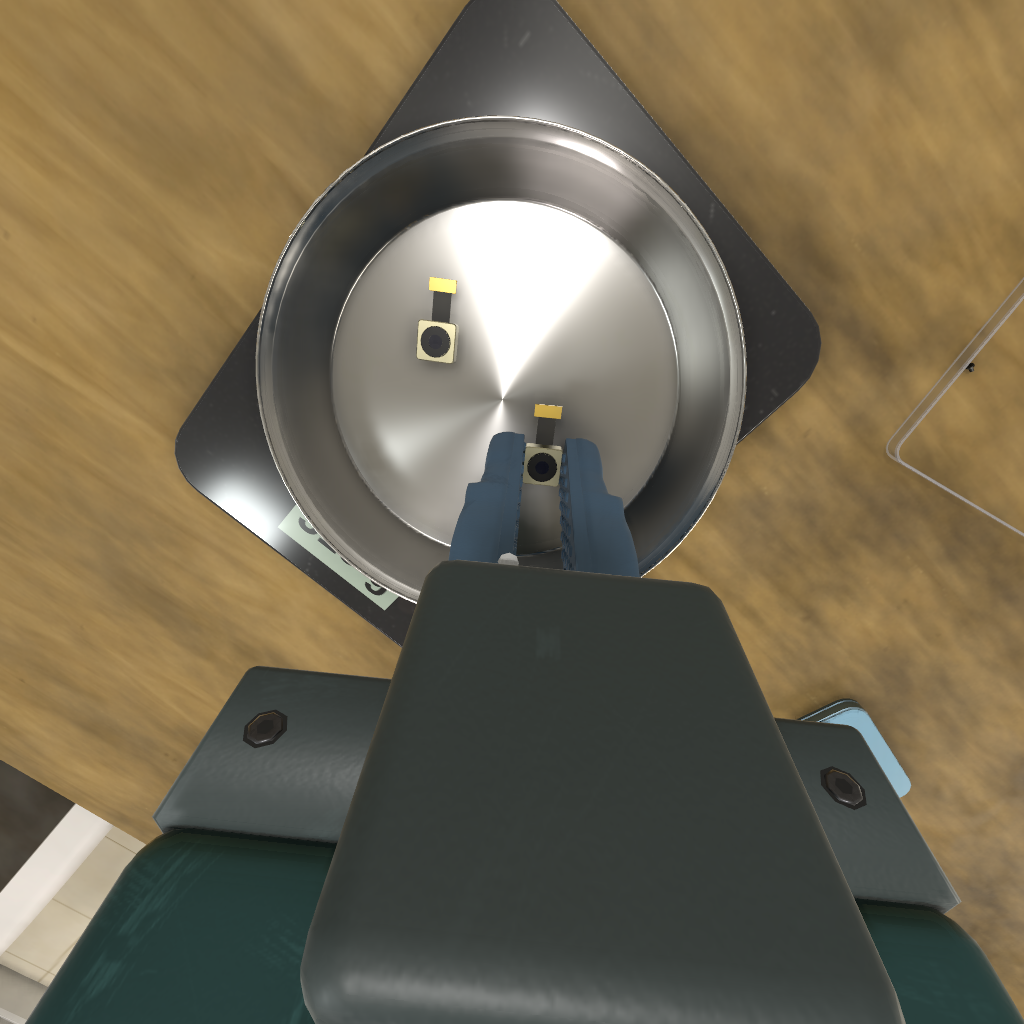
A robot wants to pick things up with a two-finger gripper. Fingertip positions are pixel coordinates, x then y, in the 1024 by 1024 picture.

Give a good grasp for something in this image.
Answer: [[388, 329], [489, 353]]

